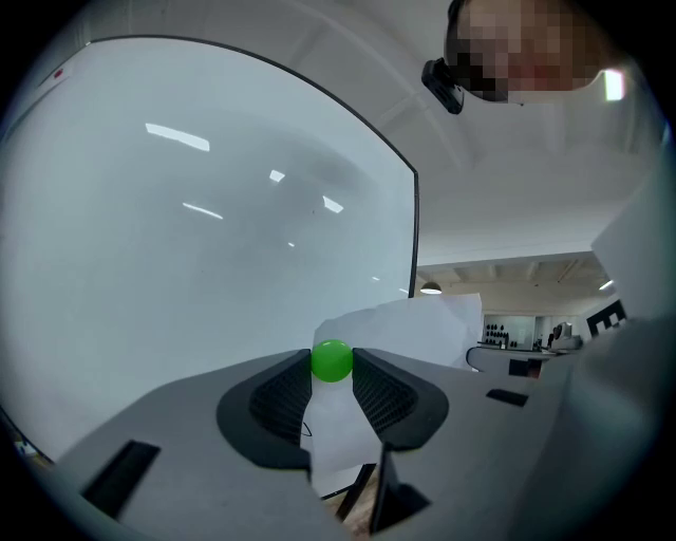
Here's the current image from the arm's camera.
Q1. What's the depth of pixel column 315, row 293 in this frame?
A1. 20.4 cm

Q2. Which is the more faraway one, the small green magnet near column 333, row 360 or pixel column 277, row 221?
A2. Pixel column 277, row 221

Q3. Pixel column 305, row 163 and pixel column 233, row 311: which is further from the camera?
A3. Pixel column 305, row 163

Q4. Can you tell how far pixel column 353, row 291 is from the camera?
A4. 24.2 cm

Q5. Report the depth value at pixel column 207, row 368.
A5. 12.4 cm

